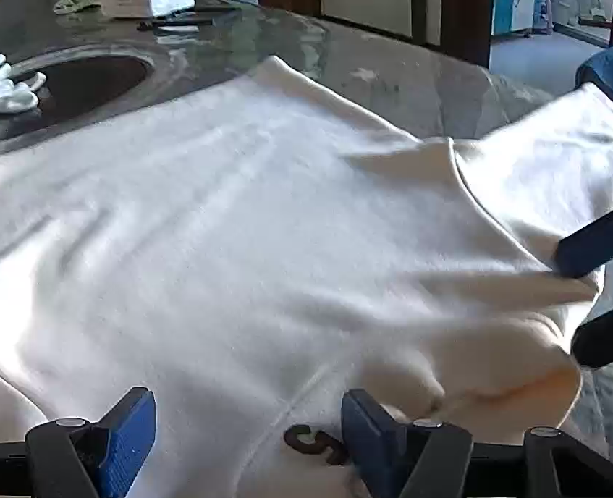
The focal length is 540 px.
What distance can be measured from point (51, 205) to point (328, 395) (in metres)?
0.20

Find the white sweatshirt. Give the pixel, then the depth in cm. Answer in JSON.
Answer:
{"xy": [217, 239], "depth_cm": 25.1}

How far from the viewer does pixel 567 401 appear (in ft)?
0.54

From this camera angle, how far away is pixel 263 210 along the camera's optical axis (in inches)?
10.67

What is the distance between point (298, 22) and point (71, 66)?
27.5 cm

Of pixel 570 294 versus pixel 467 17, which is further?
pixel 467 17

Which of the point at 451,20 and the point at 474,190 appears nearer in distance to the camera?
the point at 474,190

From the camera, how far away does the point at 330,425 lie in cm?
16.3

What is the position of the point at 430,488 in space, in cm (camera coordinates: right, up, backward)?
(2.0, -3.7, -7.6)

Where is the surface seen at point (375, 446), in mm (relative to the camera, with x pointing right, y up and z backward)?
(15, -41, -107)

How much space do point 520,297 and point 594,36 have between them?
375.0 centimetres

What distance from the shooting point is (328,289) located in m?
0.22

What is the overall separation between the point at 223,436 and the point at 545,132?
298 millimetres

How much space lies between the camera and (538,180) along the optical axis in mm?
288

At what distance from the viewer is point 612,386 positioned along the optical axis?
7.10 inches

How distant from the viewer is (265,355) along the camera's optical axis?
0.632ft

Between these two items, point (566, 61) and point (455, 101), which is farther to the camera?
point (566, 61)

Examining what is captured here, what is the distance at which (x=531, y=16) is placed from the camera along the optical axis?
289.5cm
